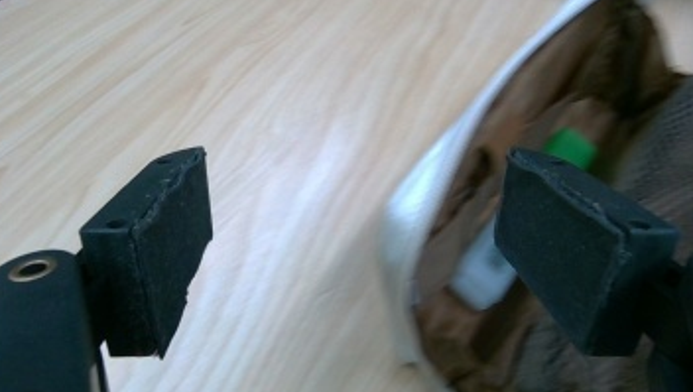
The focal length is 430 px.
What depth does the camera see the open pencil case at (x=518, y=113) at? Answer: It's about 17.4 cm away.
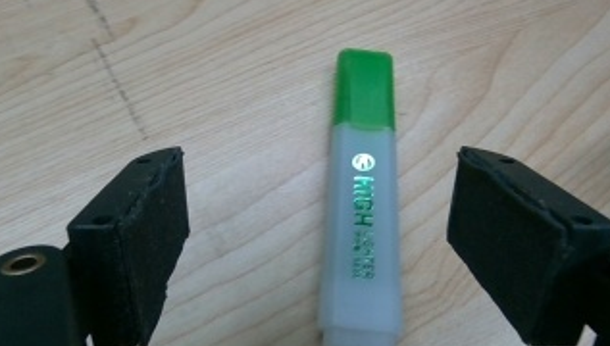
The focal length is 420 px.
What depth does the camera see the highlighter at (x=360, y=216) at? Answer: It's about 14.0 cm away.
